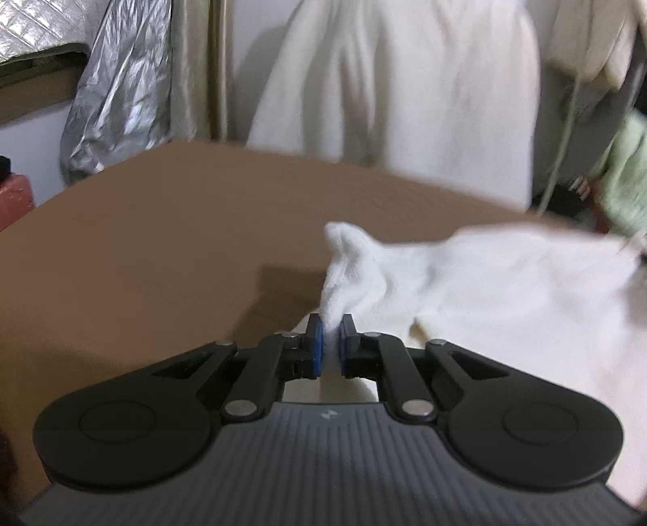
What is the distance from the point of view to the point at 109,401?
55 millimetres

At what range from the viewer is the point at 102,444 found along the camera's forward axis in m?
0.042

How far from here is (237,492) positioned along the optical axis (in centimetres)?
4.0

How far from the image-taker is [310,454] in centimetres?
5.1

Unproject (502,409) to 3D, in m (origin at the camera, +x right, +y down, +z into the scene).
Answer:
(0.042, 0.033, 0.056)

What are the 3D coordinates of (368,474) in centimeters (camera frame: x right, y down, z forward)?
(0.8, 3.7, 4.5)

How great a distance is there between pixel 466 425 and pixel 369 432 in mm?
22

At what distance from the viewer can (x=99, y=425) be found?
0.047 meters

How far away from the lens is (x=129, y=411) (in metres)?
0.054

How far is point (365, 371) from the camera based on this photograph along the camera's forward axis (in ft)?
0.344

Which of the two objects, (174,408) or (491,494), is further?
(174,408)

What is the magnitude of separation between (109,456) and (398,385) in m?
0.072

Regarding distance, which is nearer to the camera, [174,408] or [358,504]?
[358,504]

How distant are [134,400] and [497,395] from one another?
0.091 meters

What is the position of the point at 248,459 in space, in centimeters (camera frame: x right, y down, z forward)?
(-1.5, 3.7, 4.8)

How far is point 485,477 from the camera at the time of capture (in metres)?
0.040

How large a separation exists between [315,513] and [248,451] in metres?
0.020

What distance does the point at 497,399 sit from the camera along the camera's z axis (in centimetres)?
6.1

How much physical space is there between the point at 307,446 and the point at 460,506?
0.032m
